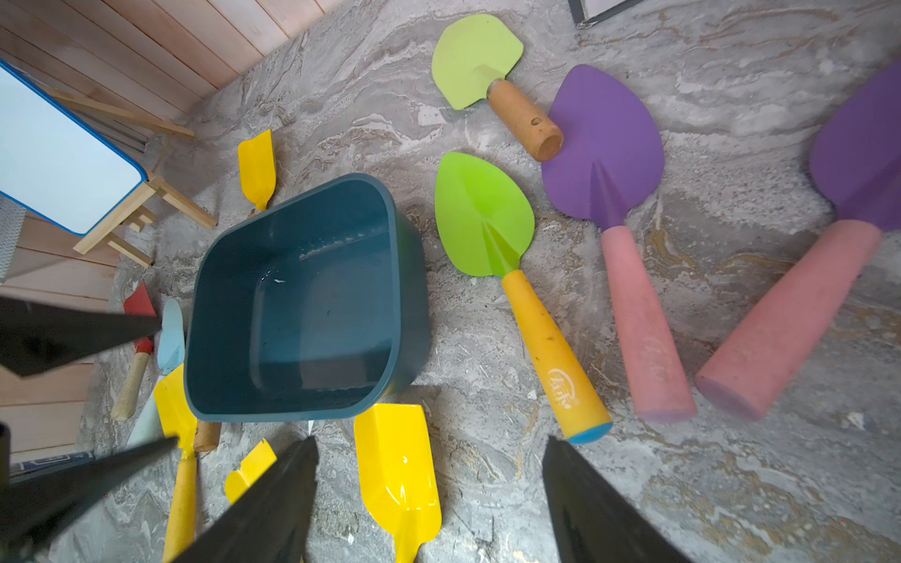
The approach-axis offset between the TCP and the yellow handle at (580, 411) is 57mm.
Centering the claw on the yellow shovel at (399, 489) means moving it 26mm to the left and 153mm down.
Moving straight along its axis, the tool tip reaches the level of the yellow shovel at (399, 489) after 84mm.
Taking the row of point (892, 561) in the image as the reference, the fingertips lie above it.
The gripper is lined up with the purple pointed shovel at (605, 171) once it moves 116mm to the right and 53mm up.
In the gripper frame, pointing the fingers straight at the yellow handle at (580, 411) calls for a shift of 77mm to the right and 46mm down.
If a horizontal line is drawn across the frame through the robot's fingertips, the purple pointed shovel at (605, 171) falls above it.
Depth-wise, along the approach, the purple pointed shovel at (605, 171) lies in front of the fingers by 160mm.
